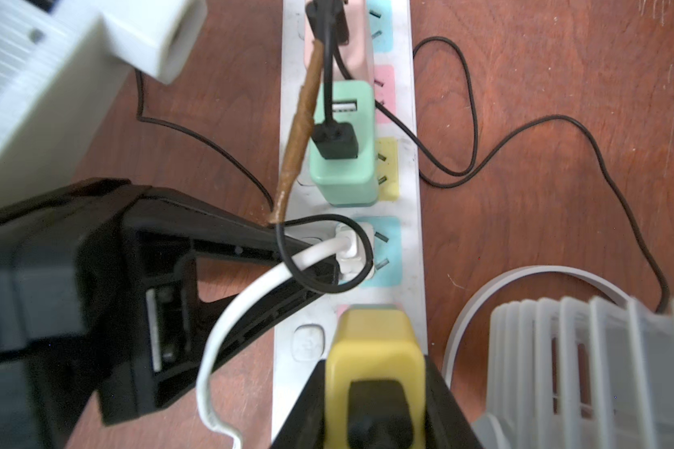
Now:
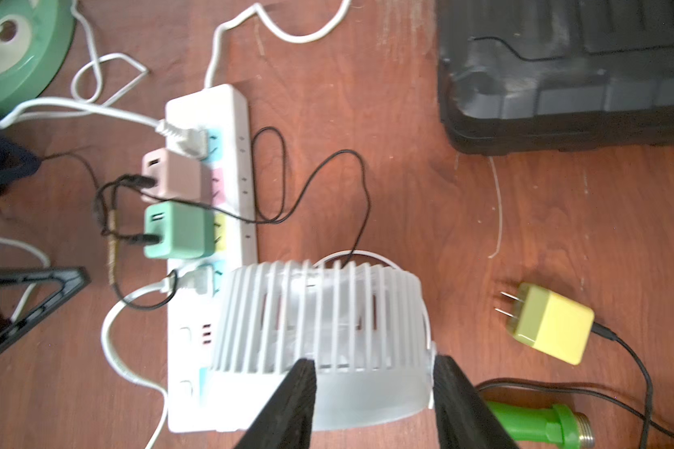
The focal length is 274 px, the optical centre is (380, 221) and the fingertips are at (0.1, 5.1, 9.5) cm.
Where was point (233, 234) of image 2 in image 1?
[409, 185]
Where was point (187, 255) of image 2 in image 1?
[364, 194]
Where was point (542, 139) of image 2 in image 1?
out of view
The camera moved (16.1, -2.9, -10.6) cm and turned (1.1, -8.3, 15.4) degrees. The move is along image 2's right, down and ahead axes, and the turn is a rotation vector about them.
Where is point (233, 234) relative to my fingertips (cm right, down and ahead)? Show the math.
Same point in image 1: (409, 185)
Lens distortion: small
Without the rotation = (409, 185) rotated by (-1.1, 8.3, -15.4) degrees = (439, 178)
Disparity in x = 439 - 233 = 206 px
Pixels from centre = 439 - 380 = 59 px
Depth = (focal length × move right - pixels from centre × move ahead) / disparity = (274 × 16.1 - 59 × (-10.6)) / 206 = (4411.4 - (-625.4)) / 206 = 5036.8 / 206 = 24.5 cm
Right of the camera = (x - centre x) × depth / focal length = (233 - 380) × 24.5 / 274 = -13.1 cm
Down from the camera = (y - centre y) × depth / focal length = (234 - 221) × 24.5 / 274 = 1.2 cm
From the fingertips = (right, down, depth) - fingertips = (-13.1, 1.2, 24.5) - (0.1, 5.1, 9.5) = (-13.2, -3.9, 15.0) cm
Is that point where the fingertips would close? no
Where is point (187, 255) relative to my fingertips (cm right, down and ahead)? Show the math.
Same point in image 1: (364, 194)
Lens distortion: small
Without the rotation = (364, 194) rotated by (-1.1, 8.3, -15.4) degrees = (397, 199)
Disparity in x = 397 - 187 = 210 px
Pixels from centre = 397 - 380 = 17 px
Depth = (focal length × move right - pixels from centre × move ahead) / disparity = (274 × 16.1 - 17 × (-10.6)) / 210 = (4411.4 - (-180.2)) / 210 = 4591.6 / 210 = 21.9 cm
Right of the camera = (x - centre x) × depth / focal length = (187 - 380) × 21.9 / 274 = -15.4 cm
Down from the camera = (y - centre y) × depth / focal length = (255 - 221) × 21.9 / 274 = 2.7 cm
From the fingertips = (right, down, depth) - fingertips = (-15.4, 2.7, 21.9) - (0.1, 5.1, 9.5) = (-15.5, -2.4, 12.4) cm
Is that point where the fingertips would close? no
